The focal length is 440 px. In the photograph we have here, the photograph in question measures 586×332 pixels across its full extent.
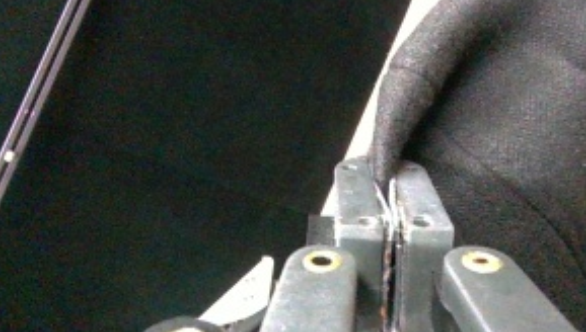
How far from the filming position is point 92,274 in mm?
1207

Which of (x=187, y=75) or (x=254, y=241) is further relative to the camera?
(x=254, y=241)

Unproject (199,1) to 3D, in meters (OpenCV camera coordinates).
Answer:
(-0.228, -0.411, 1.118)

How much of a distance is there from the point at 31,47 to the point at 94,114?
18.6cm

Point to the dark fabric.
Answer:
(580, 146)

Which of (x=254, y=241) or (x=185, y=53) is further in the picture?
(x=254, y=241)

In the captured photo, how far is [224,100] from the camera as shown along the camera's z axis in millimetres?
1206

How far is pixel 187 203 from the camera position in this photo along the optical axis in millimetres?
1245

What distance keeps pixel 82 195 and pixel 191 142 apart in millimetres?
290

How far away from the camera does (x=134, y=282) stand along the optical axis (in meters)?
1.256

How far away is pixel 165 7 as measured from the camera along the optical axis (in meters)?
1.089

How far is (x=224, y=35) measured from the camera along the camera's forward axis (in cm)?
116.2

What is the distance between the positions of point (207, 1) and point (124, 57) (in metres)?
0.245

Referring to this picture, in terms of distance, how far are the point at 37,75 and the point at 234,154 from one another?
48.9 cm

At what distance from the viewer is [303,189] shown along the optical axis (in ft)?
4.495

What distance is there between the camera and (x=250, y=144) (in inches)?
49.88

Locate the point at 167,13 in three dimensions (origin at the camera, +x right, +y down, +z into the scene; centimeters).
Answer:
(-30.0, -37.0, 109.6)
